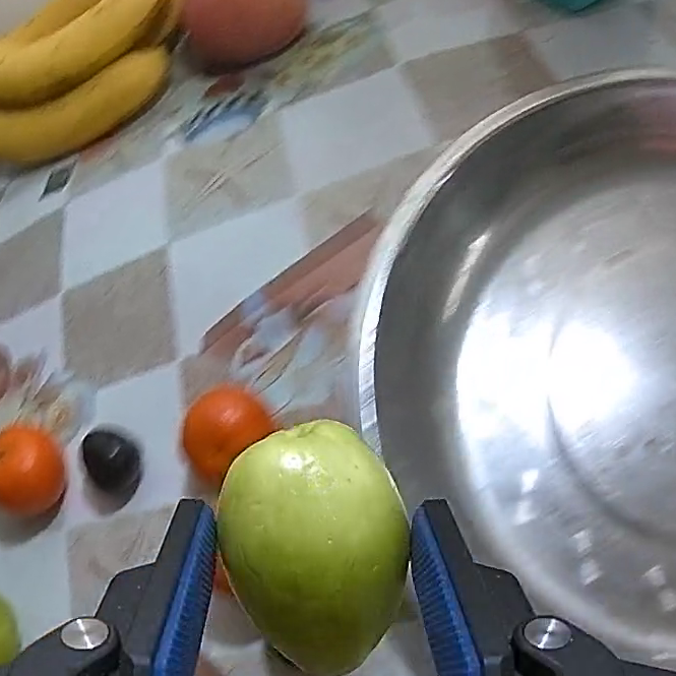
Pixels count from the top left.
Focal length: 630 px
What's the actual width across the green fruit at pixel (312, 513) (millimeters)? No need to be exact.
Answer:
36mm
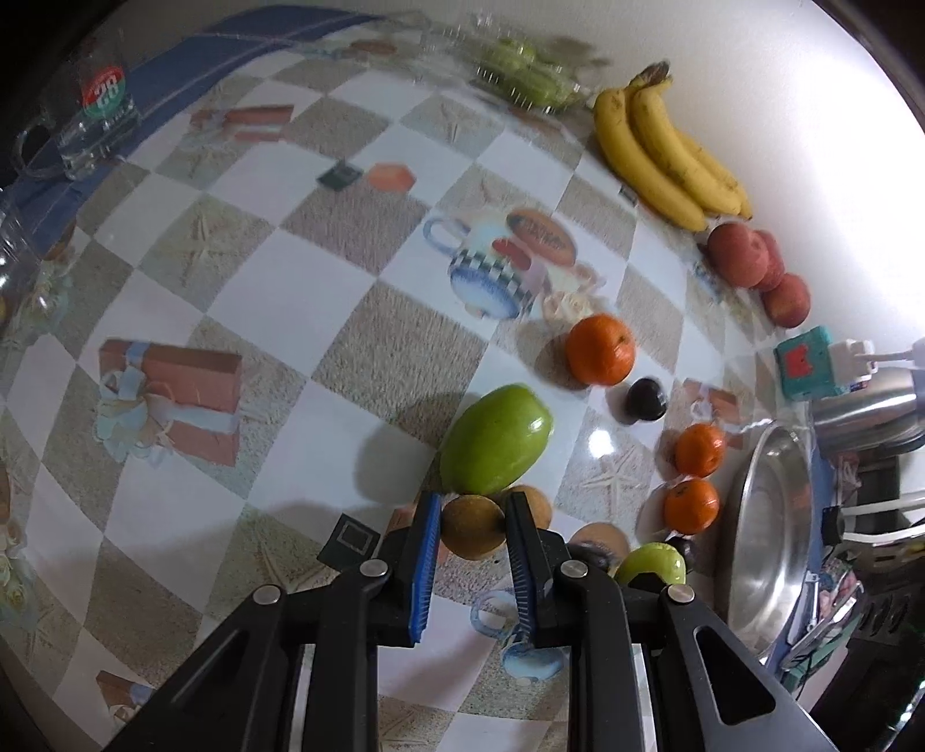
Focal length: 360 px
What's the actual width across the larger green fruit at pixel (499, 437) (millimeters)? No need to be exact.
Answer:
35mm
